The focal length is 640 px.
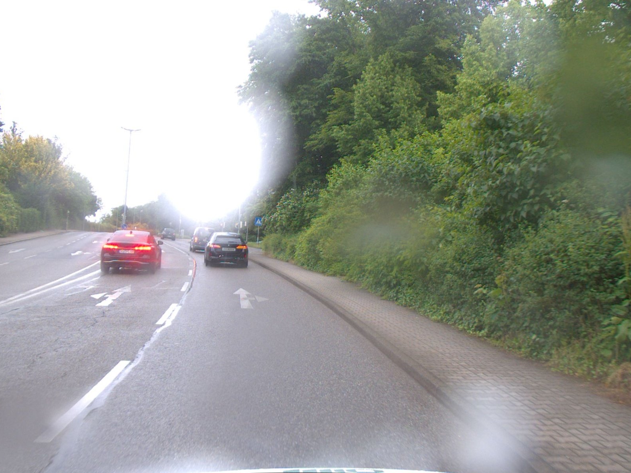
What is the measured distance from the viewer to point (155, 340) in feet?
29.2

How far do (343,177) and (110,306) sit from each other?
18.3 metres

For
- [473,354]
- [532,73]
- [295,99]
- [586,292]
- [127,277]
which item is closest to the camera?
[586,292]

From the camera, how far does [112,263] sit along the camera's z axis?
20.7 metres

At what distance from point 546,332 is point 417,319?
3.31 meters

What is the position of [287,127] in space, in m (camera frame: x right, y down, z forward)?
(-1.74, -6.38, 38.85)

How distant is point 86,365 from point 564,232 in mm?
5817

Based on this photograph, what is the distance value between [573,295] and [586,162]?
7.95 feet

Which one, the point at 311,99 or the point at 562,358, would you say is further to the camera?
the point at 311,99

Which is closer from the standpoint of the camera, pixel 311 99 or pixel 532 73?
pixel 532 73

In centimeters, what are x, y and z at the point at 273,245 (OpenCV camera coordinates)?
(-282, 61, 4318)

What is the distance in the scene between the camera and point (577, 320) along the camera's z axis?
24.5ft

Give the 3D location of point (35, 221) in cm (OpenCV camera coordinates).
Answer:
(-2865, -145, 6446)

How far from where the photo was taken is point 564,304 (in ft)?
24.3

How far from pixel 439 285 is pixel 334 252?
38.8 feet

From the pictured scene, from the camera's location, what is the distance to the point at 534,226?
9.32 m

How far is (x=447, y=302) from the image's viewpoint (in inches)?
455

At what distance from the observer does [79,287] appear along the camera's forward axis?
16703mm

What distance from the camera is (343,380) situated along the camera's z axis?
6812 mm

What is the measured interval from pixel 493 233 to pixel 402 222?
4998 millimetres

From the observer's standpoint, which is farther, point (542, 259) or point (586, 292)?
point (542, 259)

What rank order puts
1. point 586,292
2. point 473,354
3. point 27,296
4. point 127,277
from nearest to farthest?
point 586,292
point 473,354
point 27,296
point 127,277

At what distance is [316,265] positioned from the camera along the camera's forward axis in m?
26.8
